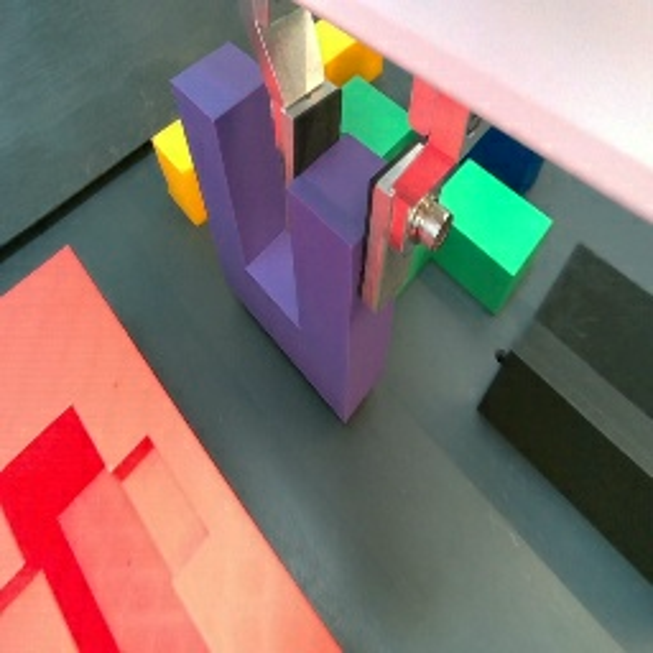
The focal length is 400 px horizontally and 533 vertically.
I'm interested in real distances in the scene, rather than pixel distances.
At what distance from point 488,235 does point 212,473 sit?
17.9cm

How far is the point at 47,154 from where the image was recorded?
0.887ft

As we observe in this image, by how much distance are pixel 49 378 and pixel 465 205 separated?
22.8 centimetres

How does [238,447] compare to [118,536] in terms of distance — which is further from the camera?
[238,447]

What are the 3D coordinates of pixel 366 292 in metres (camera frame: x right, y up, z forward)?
(0.017, 0.010, 0.144)

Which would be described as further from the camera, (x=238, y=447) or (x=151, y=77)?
(x=151, y=77)

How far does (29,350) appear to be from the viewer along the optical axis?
0.175 meters

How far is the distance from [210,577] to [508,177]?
260mm

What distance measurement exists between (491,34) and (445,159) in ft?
0.175

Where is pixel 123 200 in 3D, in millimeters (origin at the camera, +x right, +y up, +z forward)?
(-142, 71, 290)

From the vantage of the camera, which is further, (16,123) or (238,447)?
(16,123)

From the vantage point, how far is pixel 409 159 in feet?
0.400

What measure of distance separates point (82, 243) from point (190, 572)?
0.209 m

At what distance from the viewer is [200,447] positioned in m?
0.156

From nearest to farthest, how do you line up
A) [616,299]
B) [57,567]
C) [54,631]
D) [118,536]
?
[54,631] → [57,567] → [118,536] → [616,299]

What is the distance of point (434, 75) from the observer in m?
0.073

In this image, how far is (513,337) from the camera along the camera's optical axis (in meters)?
0.238

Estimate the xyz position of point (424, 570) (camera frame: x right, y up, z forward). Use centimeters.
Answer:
(5.0, -8.5, 18.6)

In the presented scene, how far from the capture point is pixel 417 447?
0.211 metres

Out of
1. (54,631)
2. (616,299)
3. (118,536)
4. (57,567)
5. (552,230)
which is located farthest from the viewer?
(552,230)

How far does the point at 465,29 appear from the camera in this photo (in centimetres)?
6.7

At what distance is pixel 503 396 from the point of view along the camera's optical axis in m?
0.197

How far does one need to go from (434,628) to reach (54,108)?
33.0 centimetres
